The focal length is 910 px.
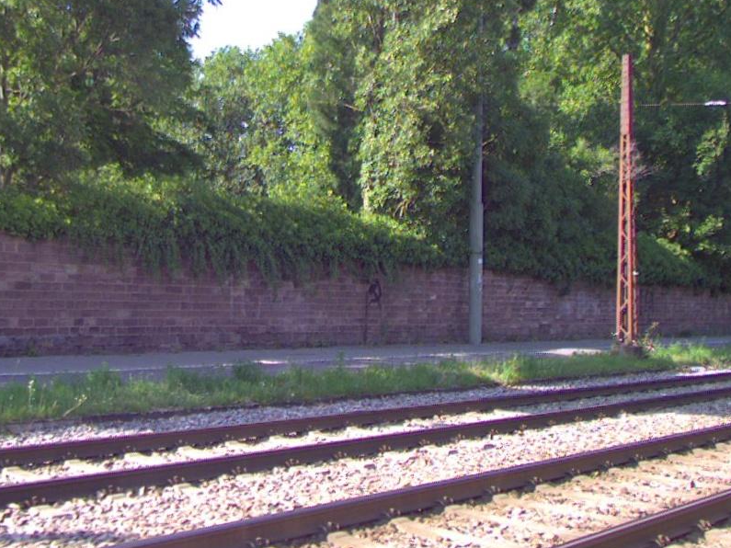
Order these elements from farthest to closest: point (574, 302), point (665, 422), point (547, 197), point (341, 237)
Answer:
point (574, 302) > point (547, 197) > point (341, 237) > point (665, 422)

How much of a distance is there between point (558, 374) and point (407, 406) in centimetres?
733

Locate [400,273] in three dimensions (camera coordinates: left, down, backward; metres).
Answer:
(-0.81, 0.00, -24.13)

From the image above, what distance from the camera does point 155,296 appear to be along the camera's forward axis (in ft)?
59.5

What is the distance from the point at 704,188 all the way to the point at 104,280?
28673 millimetres

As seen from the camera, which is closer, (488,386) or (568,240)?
(488,386)

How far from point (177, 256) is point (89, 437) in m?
10.4

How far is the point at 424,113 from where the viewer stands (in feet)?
83.6

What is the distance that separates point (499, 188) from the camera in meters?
26.8

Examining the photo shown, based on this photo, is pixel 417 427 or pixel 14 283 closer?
pixel 417 427

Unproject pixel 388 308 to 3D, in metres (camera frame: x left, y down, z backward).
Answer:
(-0.52, 0.85, -24.01)

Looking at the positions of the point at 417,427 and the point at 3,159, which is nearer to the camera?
the point at 417,427

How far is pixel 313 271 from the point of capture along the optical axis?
21.9 metres

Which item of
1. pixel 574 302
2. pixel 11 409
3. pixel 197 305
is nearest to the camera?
pixel 11 409

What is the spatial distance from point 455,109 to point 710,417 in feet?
40.3

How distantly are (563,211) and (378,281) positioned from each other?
848 centimetres

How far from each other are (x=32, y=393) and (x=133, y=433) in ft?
7.60

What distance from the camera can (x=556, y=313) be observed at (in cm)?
3120

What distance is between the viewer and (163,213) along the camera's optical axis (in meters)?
18.0

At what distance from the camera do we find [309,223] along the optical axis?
2158 centimetres

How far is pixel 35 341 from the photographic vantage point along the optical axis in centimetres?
1578

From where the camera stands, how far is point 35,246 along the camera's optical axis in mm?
15872

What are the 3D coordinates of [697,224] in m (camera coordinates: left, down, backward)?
(-12.36, -1.76, -38.58)
